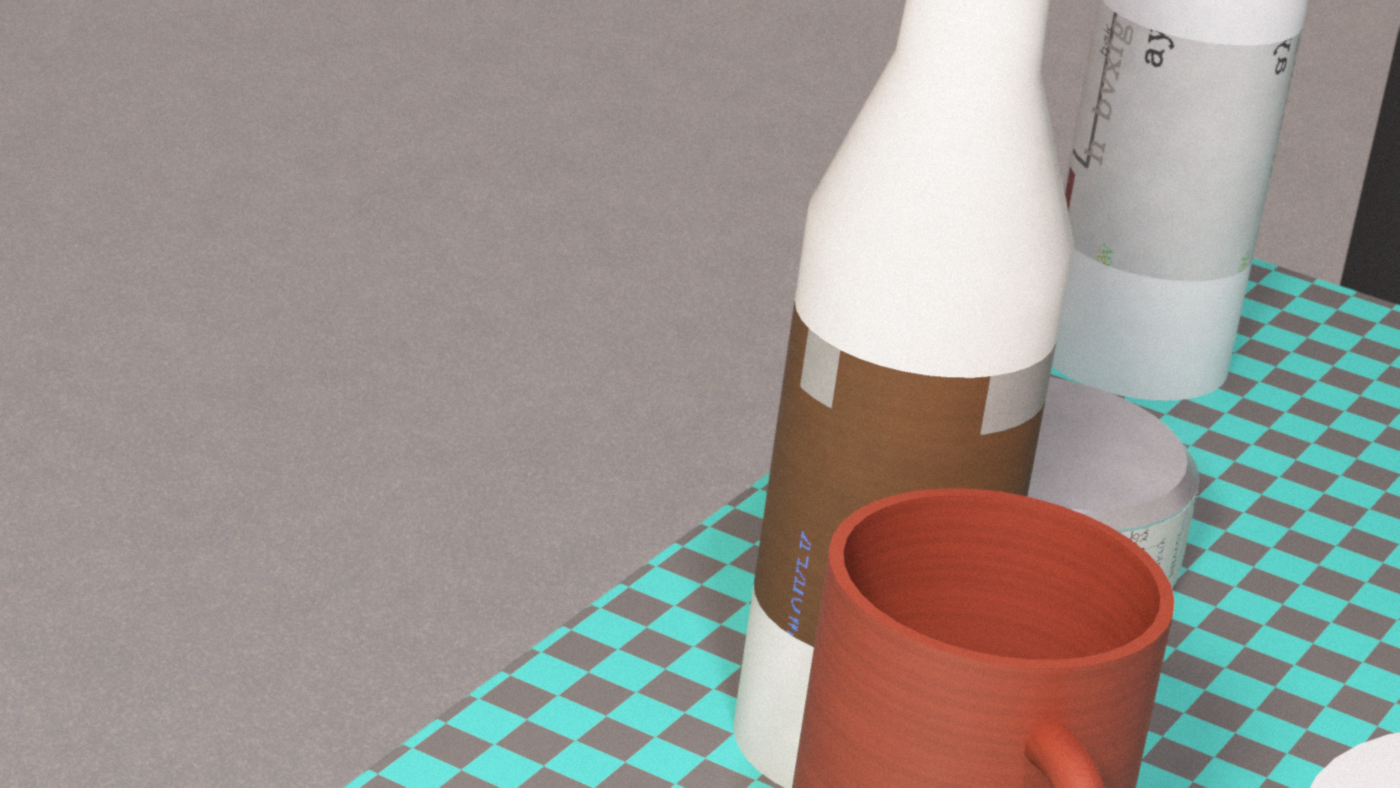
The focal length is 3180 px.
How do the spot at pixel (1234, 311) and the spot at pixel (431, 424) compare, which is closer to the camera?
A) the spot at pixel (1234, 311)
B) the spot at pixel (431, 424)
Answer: A) the spot at pixel (1234, 311)
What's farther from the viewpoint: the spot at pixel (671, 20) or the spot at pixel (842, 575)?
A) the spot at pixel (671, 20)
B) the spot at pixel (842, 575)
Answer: A) the spot at pixel (671, 20)
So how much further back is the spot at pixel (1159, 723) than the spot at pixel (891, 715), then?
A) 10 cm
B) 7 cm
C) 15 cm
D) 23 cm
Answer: C) 15 cm
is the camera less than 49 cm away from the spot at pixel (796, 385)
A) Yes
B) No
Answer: B) No
